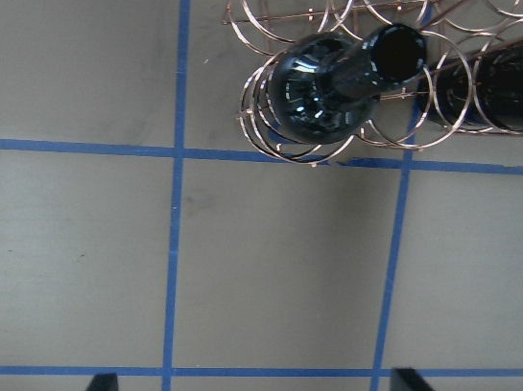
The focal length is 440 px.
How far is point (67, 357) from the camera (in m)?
0.477
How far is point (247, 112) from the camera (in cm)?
33.0
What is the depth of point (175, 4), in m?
0.416
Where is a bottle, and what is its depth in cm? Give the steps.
Location: (327, 82)
Edge pixels: (342, 33), (354, 132)
Span in pixels = √((354 − 342)² + (132 − 33)²) = 100 px
Real span ≈ 6.1 cm
Distance = focal length × real span / span in pixels = 440 × 6.1 / 100 = 26.8 cm
